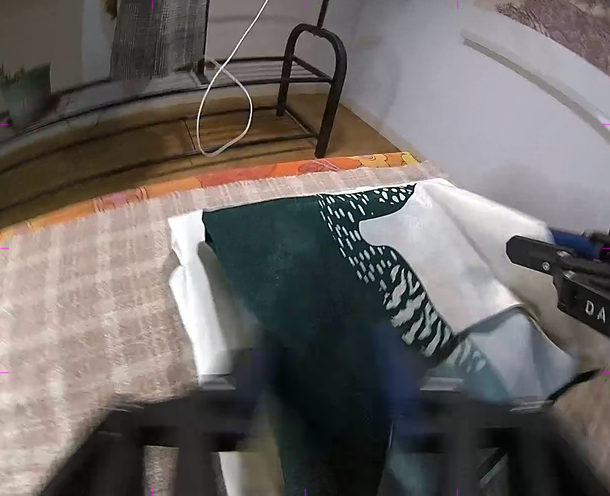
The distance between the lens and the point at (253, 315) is 13.2 cm.
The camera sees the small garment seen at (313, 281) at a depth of 15.2 cm.
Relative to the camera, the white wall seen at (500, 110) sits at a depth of 68.2 cm.
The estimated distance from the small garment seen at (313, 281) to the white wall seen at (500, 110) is 86.1 cm.
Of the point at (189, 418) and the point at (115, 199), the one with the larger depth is the point at (115, 199).
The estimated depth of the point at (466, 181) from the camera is 87.5 cm.
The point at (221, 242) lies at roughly 15.6 cm from the camera.
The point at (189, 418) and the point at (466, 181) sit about 100.5 cm from each other.
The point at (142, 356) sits 15.9 cm from the camera.
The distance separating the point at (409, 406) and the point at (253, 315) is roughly 7.9 cm.
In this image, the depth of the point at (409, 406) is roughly 7.2 cm.
